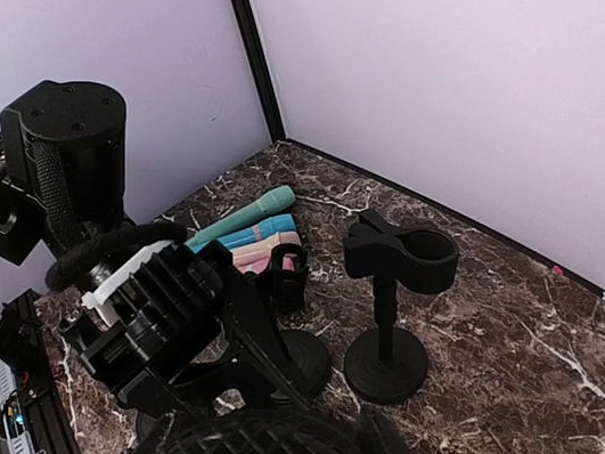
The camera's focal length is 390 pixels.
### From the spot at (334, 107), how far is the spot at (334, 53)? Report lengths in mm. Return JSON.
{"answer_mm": 129}

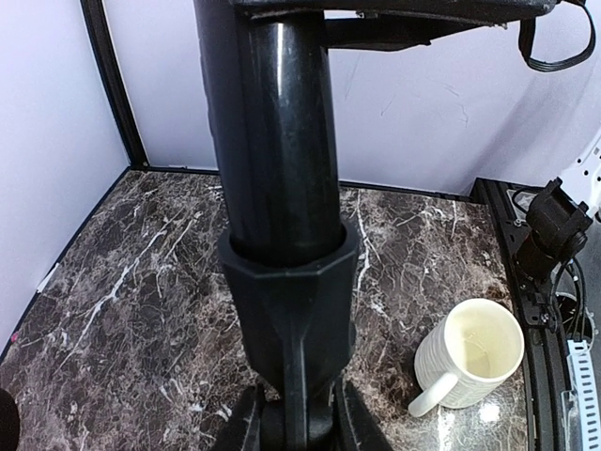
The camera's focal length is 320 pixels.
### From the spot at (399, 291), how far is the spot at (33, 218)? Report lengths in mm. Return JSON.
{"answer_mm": 575}

